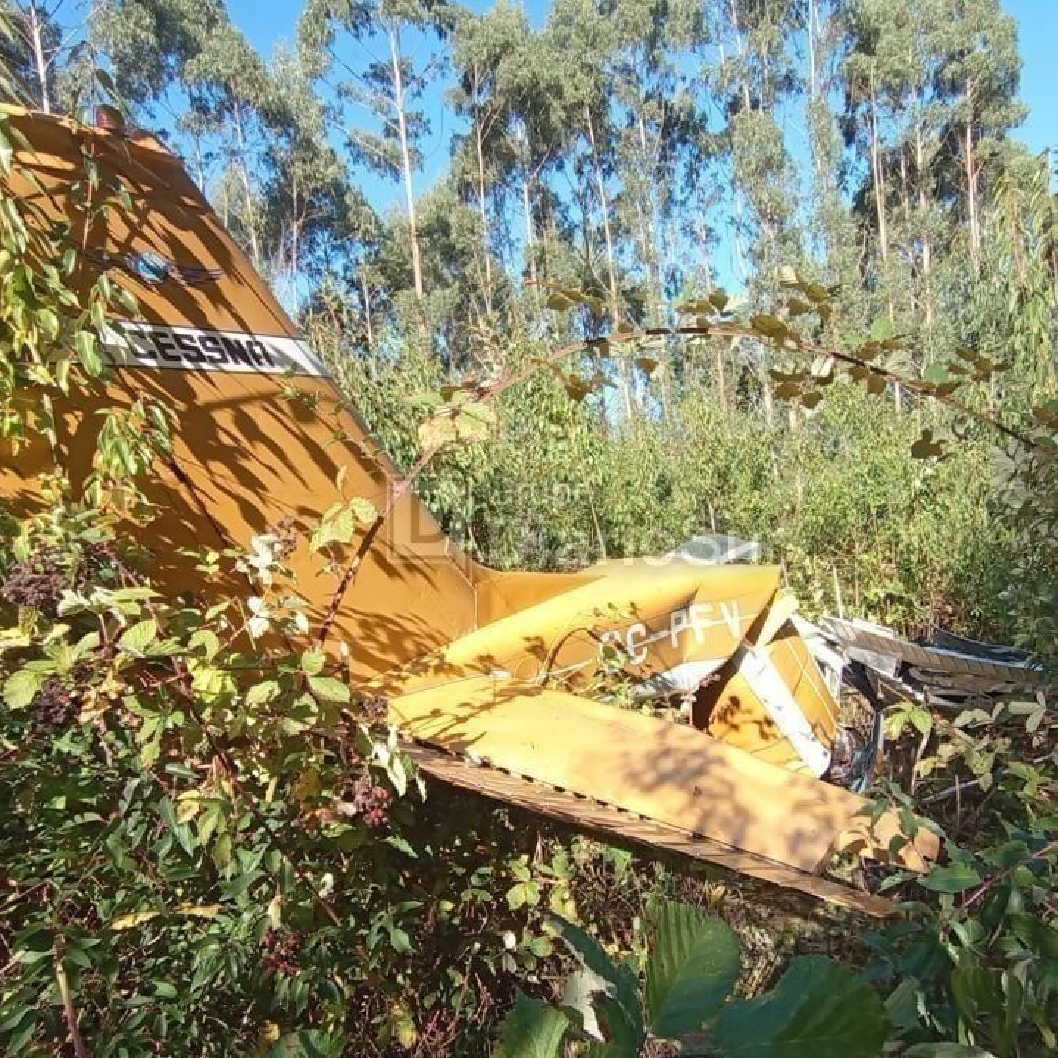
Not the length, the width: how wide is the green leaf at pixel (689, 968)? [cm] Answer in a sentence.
The breadth of the green leaf at pixel (689, 968) is about 5.9 cm.
